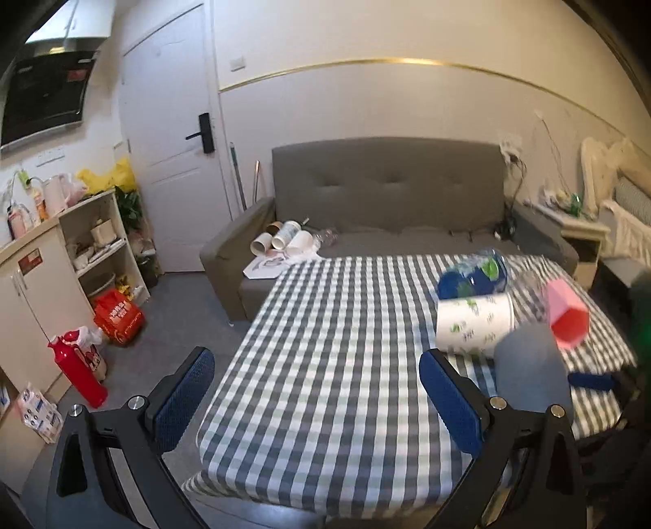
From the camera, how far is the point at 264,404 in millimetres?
216

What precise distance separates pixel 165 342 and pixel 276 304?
108.0 centimetres

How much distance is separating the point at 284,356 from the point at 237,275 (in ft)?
2.336

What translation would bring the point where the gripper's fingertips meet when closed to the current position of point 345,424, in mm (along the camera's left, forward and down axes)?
(-25, 59, 91)

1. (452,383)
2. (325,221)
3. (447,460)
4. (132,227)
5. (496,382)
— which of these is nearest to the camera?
(452,383)

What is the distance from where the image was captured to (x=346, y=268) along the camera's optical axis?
43.6 cm

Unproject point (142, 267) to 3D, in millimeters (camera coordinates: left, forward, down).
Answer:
(1324, 1573, -80)

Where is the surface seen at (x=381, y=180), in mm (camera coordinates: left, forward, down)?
(-300, 1064, -452)

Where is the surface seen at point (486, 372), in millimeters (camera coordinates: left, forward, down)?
(-178, 205, 98)

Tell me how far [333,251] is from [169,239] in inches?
52.88

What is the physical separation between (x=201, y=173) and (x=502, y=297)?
5.201 feet

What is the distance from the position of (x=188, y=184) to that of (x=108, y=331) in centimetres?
102.3

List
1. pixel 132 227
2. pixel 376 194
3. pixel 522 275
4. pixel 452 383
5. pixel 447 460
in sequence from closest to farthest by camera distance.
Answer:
pixel 452 383 → pixel 447 460 → pixel 522 275 → pixel 376 194 → pixel 132 227

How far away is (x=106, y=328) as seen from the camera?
995 millimetres

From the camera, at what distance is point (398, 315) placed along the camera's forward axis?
0.310 m

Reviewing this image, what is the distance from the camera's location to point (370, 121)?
3.383ft

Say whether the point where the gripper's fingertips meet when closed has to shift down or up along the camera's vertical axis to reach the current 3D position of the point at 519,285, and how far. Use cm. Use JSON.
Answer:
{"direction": "up", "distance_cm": 2.3}

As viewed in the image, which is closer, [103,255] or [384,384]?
[384,384]

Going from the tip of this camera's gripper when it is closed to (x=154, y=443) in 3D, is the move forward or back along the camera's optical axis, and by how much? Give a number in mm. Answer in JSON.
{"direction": "back", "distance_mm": 79}

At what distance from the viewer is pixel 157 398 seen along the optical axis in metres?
0.064

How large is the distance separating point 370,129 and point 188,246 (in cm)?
140.8

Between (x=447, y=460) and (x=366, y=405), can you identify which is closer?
(x=447, y=460)

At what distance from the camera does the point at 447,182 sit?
988mm

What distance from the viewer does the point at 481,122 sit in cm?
88.0

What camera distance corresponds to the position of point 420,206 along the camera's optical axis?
1.058m

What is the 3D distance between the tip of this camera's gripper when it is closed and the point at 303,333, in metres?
0.176

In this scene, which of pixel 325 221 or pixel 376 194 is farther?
pixel 325 221
